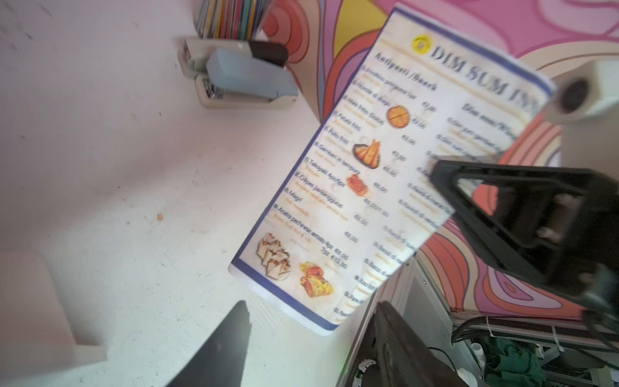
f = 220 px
What is the two-direction offset between the gripper axis and the blue stapler at 241,81? Answer in a sentence.
Answer:
Pointing the fingers straight at the blue stapler at 241,81 calls for a shift of 9 cm to the left and 8 cm up.
sideways move needed to align with the small menu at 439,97? Answer in a sentence.
Answer:
With respect to the gripper tips, the lateral displacement of the small menu is 9 cm to the right.
In the gripper's own coordinates, how far up or down is the small menu from its approach axis? Answer in a sentence.
Answer:
In the wrist camera image, the vertical offset of the small menu from the gripper's pointing line is 7 cm up.
How far forward must the end effector still travel before its fingertips draw even with the small menu? Answer in a sentence.
Answer:
Moving straight along its axis, the tool tip reaches the level of the small menu after 10 cm.
